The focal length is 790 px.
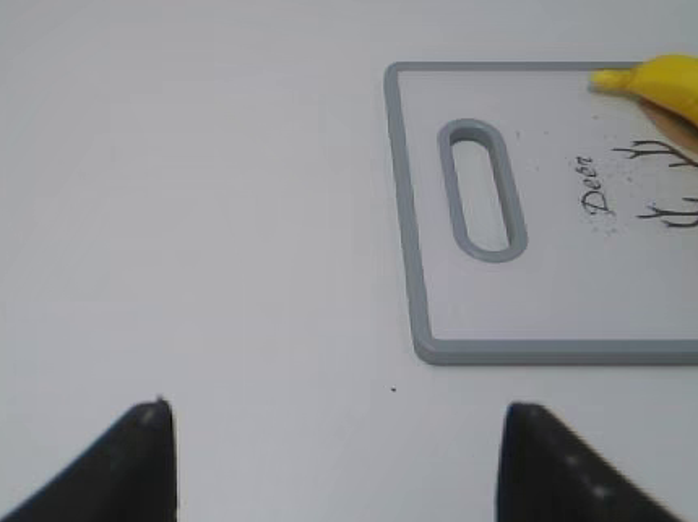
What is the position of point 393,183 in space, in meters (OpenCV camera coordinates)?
(0.026, -0.045, 0.466)

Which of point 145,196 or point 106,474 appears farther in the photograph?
point 145,196

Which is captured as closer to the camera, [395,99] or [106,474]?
[106,474]

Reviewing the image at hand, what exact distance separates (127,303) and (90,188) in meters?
0.088

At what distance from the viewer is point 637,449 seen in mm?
369

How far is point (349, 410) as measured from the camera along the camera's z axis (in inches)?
14.67

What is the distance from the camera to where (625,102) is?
0.512m

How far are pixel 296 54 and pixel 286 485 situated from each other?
30.6 centimetres

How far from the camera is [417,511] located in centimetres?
34.4

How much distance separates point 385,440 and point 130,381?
12.3 centimetres

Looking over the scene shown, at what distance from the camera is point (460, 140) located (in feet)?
1.597

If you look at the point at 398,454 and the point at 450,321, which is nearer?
the point at 398,454

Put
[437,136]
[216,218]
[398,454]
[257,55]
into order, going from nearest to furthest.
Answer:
[398,454], [216,218], [437,136], [257,55]

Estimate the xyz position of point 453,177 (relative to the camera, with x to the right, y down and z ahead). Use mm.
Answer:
(61, -49, 463)

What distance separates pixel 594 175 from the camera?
18.47 inches

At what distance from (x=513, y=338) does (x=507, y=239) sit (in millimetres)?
65

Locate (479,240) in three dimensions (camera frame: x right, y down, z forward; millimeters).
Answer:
(71, -11, 436)

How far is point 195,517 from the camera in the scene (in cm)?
33.7

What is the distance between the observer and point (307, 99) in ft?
1.673

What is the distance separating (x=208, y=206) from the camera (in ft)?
1.474

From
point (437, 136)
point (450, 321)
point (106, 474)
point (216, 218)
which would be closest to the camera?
point (106, 474)

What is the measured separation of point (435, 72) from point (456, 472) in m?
0.275

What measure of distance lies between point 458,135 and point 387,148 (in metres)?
0.044
